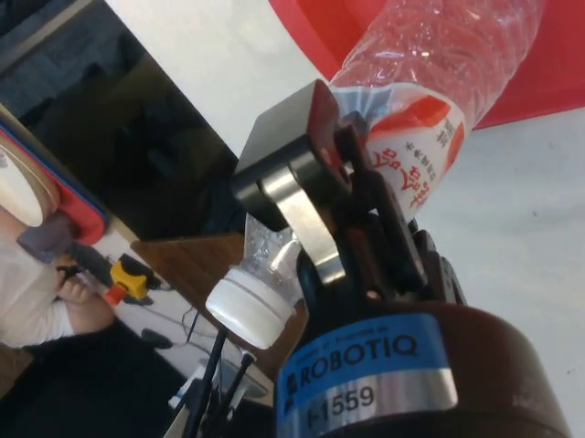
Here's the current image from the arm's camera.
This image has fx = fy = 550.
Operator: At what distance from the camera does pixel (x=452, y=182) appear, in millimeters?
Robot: Around 471 millimeters.
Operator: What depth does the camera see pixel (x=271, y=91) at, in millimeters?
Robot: Its depth is about 500 millimeters.
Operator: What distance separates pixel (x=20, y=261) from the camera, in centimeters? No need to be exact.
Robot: Close to 172 centimeters.
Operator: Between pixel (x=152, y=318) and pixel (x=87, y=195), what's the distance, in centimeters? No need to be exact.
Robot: Just about 58 centimeters.
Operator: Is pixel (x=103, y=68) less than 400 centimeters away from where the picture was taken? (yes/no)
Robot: Yes.
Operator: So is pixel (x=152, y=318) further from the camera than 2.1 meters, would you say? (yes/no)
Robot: No.
